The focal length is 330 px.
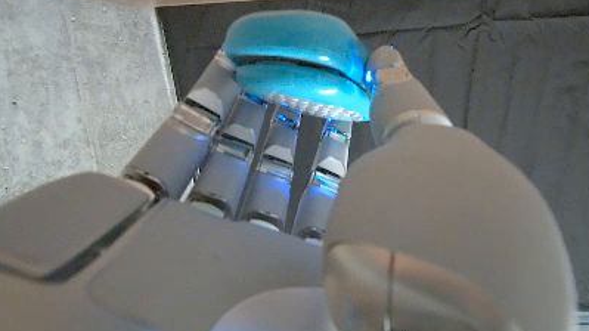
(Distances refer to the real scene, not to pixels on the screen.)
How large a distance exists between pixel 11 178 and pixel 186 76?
48.2cm

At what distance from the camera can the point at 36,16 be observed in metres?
0.512

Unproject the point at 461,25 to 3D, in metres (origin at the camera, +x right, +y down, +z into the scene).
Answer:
(0.397, -0.306, 0.725)

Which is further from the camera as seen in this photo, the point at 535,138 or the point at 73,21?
the point at 535,138

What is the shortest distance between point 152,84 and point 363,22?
531mm

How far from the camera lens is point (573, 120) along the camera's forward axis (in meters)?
0.775

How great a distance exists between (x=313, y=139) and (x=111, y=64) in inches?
19.30

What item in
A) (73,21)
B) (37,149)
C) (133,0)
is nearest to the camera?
(37,149)

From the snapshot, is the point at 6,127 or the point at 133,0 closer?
the point at 6,127

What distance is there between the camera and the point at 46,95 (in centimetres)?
53.0

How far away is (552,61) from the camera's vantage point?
2.408 feet

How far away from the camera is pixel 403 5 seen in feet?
2.365

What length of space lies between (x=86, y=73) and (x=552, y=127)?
1060 mm

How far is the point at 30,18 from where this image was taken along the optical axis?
501mm

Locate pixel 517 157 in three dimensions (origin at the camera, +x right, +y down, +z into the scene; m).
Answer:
(0.603, -0.021, 0.833)

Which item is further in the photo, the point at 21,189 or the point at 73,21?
the point at 73,21

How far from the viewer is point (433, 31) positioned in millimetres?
738

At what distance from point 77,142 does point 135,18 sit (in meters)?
0.315

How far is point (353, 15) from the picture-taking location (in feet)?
2.449

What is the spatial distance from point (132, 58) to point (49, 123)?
263 millimetres

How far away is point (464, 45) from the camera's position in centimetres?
74.2

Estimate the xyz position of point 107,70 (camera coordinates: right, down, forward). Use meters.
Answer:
(-0.364, -0.175, 0.665)

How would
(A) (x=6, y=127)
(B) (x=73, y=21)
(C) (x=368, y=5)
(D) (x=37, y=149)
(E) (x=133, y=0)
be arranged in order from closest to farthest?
1. (A) (x=6, y=127)
2. (D) (x=37, y=149)
3. (B) (x=73, y=21)
4. (E) (x=133, y=0)
5. (C) (x=368, y=5)
